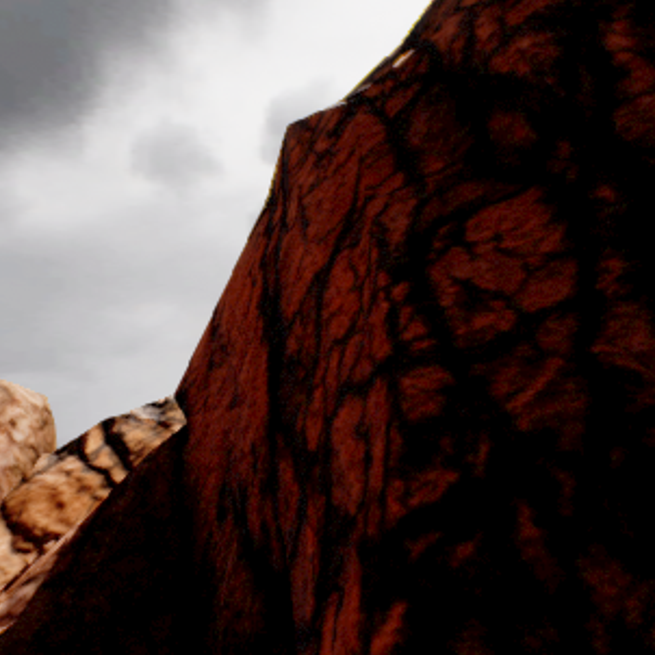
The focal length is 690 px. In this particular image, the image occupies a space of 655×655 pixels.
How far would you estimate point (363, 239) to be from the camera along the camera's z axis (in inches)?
326

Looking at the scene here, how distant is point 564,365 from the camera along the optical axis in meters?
5.86

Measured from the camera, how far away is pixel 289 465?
27.9 ft

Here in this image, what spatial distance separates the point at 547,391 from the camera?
5.73 m

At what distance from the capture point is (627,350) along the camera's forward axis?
18.9 feet

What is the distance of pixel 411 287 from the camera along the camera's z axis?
703cm

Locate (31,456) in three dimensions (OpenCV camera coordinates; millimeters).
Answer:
(-18291, 8019, 39983)

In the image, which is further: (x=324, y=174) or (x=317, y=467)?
(x=324, y=174)

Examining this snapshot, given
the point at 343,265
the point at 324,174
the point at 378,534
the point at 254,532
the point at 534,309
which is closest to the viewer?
the point at 378,534

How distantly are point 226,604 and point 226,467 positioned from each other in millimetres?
2172

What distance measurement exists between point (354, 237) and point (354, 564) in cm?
405

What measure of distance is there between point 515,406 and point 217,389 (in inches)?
299

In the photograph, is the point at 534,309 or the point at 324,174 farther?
the point at 324,174

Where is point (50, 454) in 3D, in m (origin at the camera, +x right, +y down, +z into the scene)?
(-17.02, 7.85, 40.04)

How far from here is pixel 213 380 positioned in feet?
42.0

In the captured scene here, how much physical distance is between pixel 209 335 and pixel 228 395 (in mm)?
2244

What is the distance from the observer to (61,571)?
11318 mm

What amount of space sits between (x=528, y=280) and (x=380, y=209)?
2.19 metres

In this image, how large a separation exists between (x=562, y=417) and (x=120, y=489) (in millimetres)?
9153

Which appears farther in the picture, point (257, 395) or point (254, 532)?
point (257, 395)

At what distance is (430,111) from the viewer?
9.03m

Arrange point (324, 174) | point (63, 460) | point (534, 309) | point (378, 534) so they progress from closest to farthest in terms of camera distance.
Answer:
point (378, 534) < point (534, 309) < point (324, 174) < point (63, 460)

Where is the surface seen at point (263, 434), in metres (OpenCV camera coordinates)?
(-0.94, 1.52, 9.70)
